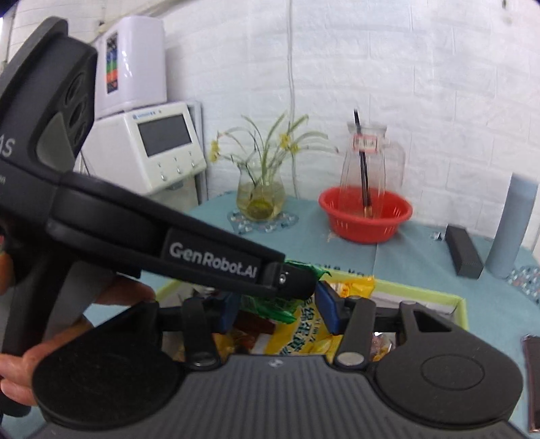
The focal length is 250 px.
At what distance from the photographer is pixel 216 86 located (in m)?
0.624

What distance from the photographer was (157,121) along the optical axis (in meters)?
0.581

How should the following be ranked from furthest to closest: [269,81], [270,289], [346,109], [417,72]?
1. [269,81]
2. [346,109]
3. [417,72]
4. [270,289]

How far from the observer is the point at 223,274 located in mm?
79

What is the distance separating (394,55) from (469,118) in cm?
20.7

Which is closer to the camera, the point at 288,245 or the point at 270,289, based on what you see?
the point at 270,289

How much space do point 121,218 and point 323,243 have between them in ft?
1.408

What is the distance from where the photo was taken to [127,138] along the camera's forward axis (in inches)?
20.60

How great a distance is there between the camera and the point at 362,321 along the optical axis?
0.078 meters

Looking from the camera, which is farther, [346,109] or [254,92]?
[254,92]

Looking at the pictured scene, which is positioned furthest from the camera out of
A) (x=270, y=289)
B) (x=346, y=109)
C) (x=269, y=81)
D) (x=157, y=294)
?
(x=269, y=81)

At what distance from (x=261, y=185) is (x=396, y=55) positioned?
0.416 meters

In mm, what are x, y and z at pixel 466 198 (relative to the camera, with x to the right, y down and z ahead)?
(423, -58, 448)

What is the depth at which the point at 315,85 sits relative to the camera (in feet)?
1.680

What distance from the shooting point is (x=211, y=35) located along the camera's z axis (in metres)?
0.557

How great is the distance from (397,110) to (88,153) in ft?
3.073

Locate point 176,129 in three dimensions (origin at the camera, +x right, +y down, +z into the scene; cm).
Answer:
(-28.9, -26.9, 63.4)

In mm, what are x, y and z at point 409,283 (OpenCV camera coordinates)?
(203, 92, 345)

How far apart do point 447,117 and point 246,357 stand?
0.562m

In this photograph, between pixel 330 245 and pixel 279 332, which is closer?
pixel 279 332

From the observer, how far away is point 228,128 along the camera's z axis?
667 mm

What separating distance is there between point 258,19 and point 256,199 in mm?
474

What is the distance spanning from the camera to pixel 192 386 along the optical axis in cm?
4.5
